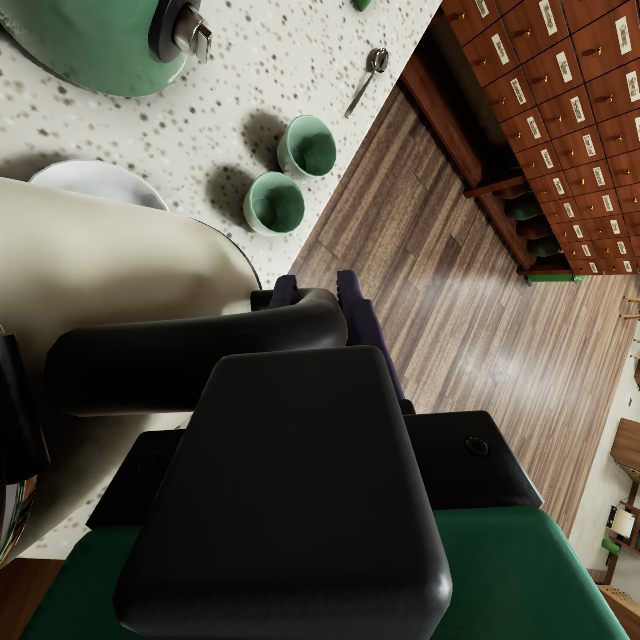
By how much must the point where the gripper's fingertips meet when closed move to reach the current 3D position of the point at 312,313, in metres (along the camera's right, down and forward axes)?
(0.000, 0.019, -0.088)

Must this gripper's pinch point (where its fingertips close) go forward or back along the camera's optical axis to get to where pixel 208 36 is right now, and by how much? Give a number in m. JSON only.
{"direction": "forward", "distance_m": 0.079}

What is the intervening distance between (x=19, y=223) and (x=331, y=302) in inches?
3.58

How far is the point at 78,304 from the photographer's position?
2.95 inches

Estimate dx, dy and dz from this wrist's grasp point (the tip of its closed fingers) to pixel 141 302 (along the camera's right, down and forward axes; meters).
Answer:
(-0.061, 0.015, -0.070)

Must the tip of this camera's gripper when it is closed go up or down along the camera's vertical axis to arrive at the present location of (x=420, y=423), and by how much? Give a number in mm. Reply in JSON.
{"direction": "down", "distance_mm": 44}

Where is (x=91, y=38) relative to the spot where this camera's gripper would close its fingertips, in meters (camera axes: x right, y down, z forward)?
(-0.182, -0.205, 0.056)

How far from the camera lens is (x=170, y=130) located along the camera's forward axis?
1.064 feet

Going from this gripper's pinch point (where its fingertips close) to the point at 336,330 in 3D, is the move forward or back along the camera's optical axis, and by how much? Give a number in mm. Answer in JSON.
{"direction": "back", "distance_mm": 85}

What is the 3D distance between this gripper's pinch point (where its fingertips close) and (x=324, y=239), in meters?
1.315

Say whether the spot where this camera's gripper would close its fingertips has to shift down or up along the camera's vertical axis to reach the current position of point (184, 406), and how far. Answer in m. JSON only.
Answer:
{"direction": "down", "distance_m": 0.041}

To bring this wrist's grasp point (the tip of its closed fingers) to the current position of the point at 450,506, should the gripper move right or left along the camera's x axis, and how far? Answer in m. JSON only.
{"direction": "right", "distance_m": 0.024}

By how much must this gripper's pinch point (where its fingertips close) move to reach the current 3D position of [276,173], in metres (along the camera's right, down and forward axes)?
(-0.051, -0.155, 0.167)

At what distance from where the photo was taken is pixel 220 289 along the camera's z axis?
0.159m

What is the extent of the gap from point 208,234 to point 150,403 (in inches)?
6.06

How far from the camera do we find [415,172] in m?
1.689

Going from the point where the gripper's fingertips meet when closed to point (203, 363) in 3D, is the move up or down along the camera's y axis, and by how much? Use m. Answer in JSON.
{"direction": "down", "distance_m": 0.031}

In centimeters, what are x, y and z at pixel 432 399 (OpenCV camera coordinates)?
(81.9, 57.9, 202.2)

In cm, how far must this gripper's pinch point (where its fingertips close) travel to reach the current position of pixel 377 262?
152.1

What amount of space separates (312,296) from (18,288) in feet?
0.266
